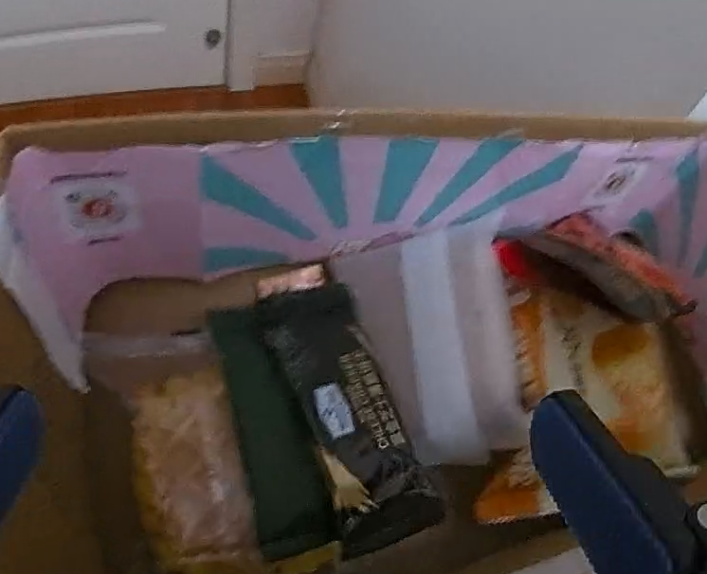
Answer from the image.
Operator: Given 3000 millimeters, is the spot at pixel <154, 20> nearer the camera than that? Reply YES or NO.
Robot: YES
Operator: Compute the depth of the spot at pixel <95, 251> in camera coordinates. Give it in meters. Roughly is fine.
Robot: 0.21 meters
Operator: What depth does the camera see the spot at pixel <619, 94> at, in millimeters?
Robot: 396 millimeters
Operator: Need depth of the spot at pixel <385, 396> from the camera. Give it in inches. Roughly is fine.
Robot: 8 inches
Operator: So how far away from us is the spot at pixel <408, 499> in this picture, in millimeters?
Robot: 186 millimeters
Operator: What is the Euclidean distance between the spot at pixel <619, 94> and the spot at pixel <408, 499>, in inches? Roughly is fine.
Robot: 14 inches
